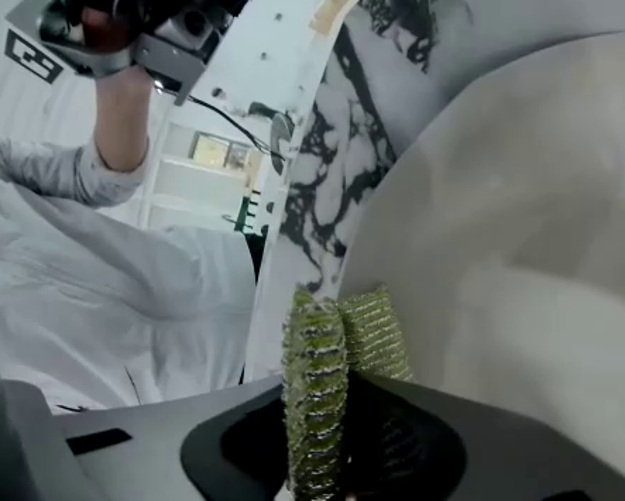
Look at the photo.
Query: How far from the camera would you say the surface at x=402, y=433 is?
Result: 5.3 cm
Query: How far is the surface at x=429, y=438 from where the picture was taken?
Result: 4.4 cm
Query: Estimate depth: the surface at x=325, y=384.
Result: 7.0 cm
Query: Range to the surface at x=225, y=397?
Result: 7.0 cm
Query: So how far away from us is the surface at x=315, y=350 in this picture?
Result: 7.4 cm
